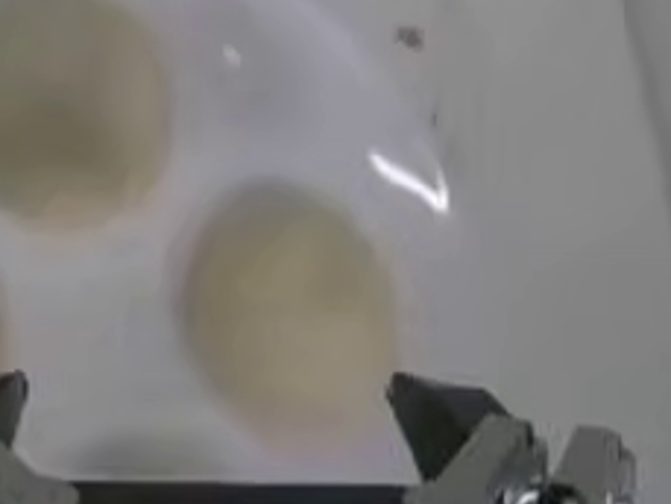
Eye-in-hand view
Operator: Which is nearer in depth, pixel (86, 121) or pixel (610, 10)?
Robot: Pixel (86, 121).
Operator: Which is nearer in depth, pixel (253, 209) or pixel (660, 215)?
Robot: Pixel (253, 209).
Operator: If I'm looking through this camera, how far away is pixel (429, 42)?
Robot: Approximately 41.5 centimeters.
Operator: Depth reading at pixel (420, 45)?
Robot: Approximately 41.2 centimeters.
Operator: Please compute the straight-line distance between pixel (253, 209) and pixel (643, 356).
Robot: Approximately 20.3 centimeters.
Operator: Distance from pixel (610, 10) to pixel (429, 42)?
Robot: Approximately 10.9 centimeters.
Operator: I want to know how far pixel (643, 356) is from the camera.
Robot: Approximately 46.2 centimeters.
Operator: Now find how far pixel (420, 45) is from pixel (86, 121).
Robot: Approximately 15.5 centimeters.
